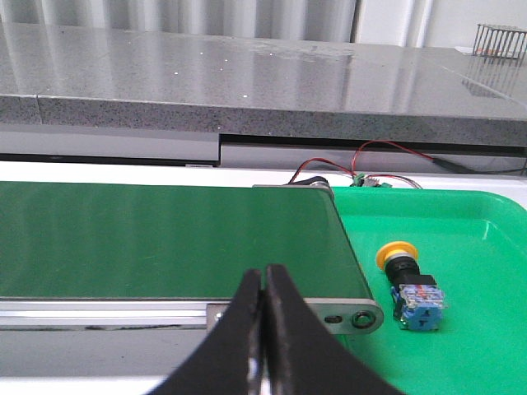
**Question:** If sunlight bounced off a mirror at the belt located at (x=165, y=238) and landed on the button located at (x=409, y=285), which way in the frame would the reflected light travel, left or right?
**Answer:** Right.

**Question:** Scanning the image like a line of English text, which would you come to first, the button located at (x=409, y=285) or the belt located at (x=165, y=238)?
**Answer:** The belt.

